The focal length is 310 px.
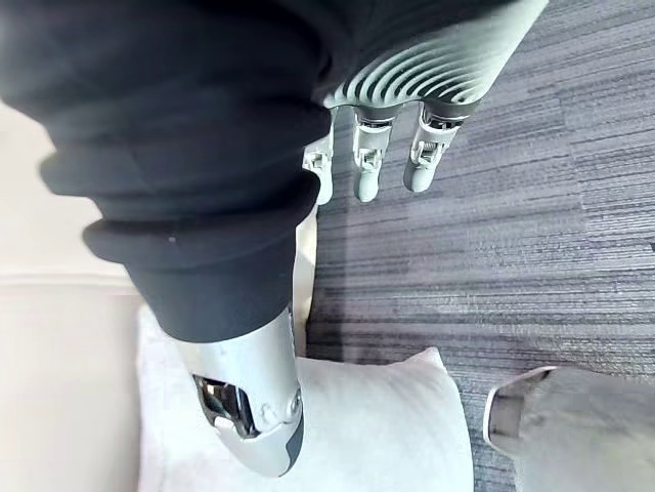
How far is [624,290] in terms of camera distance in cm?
40.2

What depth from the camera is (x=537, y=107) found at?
52.4 centimetres

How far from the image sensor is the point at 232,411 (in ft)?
0.225

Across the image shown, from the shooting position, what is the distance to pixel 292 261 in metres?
0.069

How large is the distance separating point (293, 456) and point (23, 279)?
0.304 m

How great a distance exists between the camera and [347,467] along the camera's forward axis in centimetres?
25.8

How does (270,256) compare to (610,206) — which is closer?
(270,256)

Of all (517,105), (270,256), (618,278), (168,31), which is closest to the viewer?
(168,31)

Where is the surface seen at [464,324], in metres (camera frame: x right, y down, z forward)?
(0.222, 0.101, 0.474)

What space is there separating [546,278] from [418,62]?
0.492m

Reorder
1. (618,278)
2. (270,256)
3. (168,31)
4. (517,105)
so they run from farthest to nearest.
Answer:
(517,105) > (618,278) > (270,256) > (168,31)

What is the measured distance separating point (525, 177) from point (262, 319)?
0.571 m

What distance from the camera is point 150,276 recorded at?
55 millimetres

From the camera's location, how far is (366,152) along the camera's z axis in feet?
0.563

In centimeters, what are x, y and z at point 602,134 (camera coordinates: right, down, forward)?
(43.2, -18.8, 46.5)

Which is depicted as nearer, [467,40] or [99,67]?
[99,67]

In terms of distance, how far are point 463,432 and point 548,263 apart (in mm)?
267

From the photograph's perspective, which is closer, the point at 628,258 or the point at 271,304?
the point at 271,304

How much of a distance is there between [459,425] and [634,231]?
0.356 meters

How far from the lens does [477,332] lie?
46.3cm

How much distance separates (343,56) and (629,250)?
54.9cm

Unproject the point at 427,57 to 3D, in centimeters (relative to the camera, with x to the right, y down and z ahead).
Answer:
(2.3, -4.3, 6.7)

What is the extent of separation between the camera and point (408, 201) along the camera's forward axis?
22.83 inches
